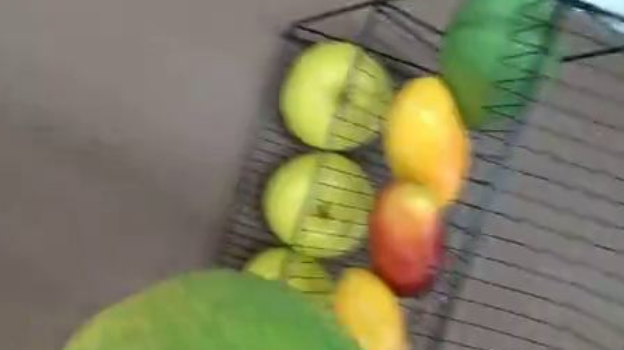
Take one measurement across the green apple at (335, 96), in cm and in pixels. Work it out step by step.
Physical size ~ 10.6 cm
Edges: (317, 146), (355, 45)
Size in the image = sqrt((355 - 317)**2 + (146 - 45)**2) = 108 px
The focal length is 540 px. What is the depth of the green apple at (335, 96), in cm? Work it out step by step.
Distance from the camera = focal length * physical size / size in the image = 540 * 10.6 / 108 = 53.0 cm
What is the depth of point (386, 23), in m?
0.614
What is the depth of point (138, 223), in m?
0.626
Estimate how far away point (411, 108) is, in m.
0.416
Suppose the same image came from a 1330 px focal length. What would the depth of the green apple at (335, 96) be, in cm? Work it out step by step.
Distance from the camera = focal length * physical size / size in the image = 1330 * 10.6 / 108 = 130.5 cm
